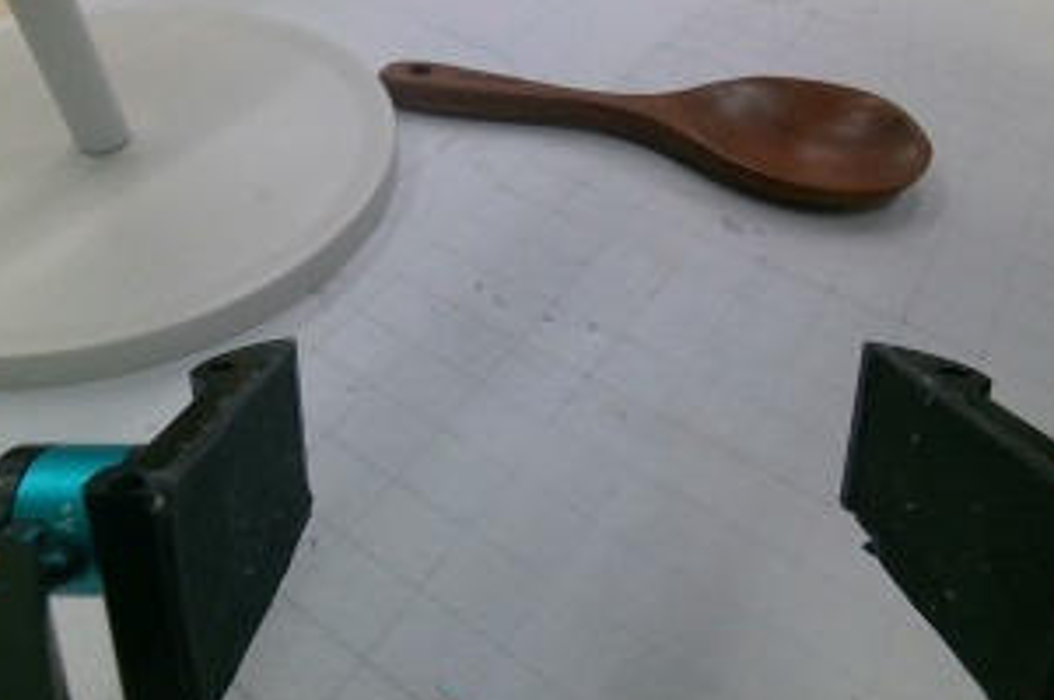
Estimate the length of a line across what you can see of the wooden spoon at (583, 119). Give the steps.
Actual size ≈ 20.4 cm
Edges: (394, 98), (930, 158)
Apparent size = √((930 - 394)² + (158 - 98)²) = 539 px
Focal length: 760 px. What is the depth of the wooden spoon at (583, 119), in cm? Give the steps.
Distance = focal length · actual size / apparent size = 760 · 20.4 / 539 = 28.8 cm
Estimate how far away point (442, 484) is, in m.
0.20
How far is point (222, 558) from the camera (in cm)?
7.8
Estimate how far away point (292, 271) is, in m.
0.23
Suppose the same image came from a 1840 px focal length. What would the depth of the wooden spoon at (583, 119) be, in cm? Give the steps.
Distance = focal length · actual size / apparent size = 1840 · 20.4 / 539 = 69.6 cm
